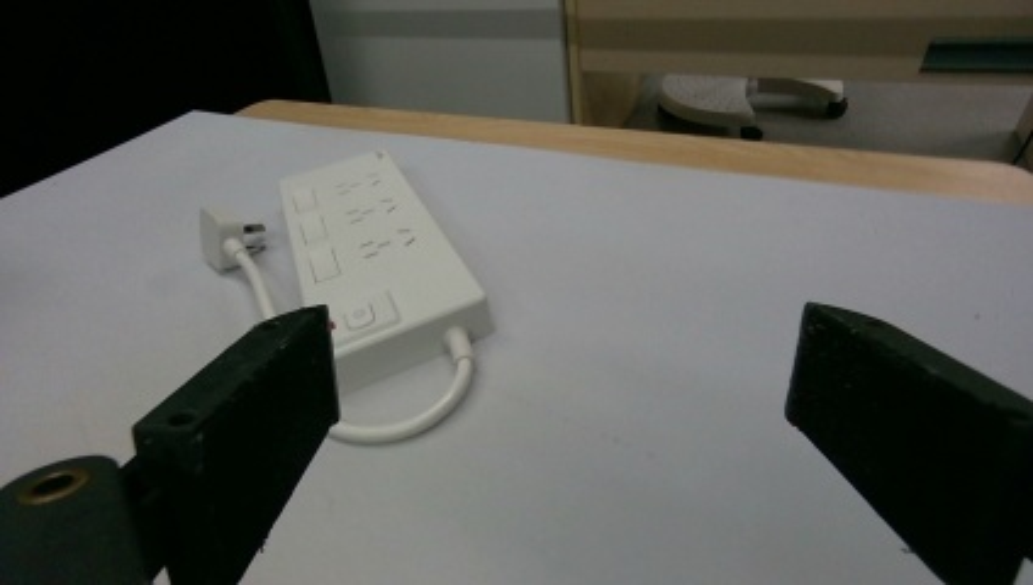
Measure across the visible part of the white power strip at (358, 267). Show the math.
True span ≈ 8.4 cm
Opposite edges: (302, 293), (443, 231)
Span in pixels = √((443 - 302)² + (293 - 231)²) = 154 px
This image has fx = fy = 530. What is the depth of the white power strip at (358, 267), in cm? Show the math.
Depth = focal length × true span / span in pixels = 530 × 8.4 / 154 = 28.9 cm
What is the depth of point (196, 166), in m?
0.501
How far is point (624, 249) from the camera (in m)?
0.315
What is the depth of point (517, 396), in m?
0.240
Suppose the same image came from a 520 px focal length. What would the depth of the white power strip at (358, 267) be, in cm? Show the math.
Depth = focal length × true span / span in pixels = 520 × 8.4 / 154 = 28.4 cm
